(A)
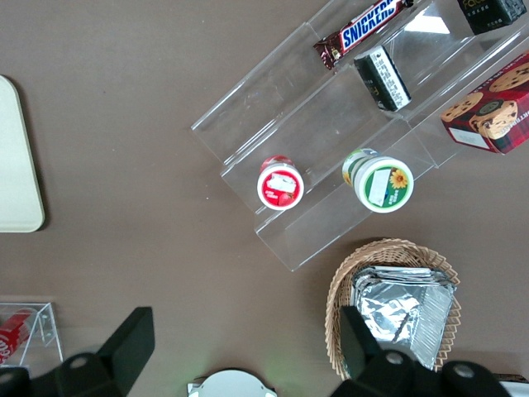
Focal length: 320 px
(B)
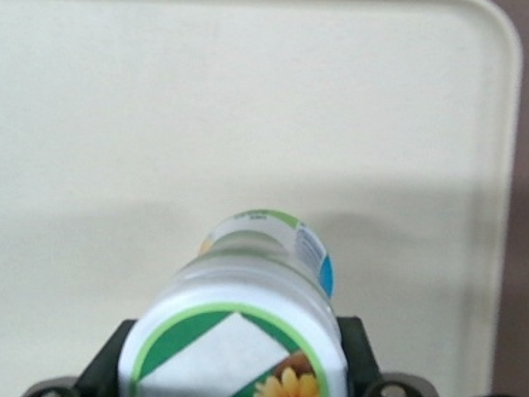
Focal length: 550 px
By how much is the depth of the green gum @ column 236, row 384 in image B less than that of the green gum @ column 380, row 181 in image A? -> 183 mm
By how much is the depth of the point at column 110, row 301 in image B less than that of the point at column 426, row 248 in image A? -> 277 mm
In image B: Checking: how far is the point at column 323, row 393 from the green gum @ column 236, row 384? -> 19 mm
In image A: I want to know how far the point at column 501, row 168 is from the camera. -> 541 mm
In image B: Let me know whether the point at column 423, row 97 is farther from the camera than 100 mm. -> yes
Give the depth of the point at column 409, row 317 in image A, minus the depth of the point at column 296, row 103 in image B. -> 258 mm
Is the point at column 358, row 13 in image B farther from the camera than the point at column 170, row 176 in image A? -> no
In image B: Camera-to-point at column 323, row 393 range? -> 125 mm
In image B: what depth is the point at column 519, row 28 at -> 265 mm
